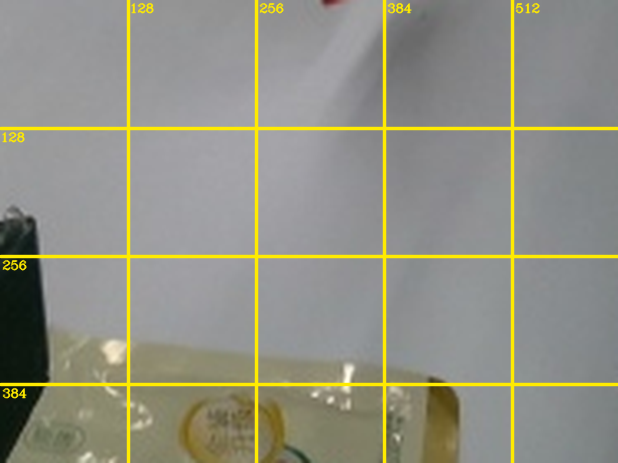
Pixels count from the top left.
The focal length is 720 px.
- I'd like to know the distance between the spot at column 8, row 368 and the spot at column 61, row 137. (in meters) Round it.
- ~0.20m
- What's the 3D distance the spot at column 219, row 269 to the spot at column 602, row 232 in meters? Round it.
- ~0.13m
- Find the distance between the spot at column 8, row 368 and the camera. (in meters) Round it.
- ~0.08m
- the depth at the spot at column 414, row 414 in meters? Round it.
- ~0.21m
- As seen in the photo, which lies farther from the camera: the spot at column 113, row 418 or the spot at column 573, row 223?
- the spot at column 573, row 223
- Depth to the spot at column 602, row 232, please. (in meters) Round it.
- ~0.24m
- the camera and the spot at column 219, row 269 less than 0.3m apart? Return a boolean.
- true
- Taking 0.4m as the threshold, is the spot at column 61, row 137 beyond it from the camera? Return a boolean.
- false
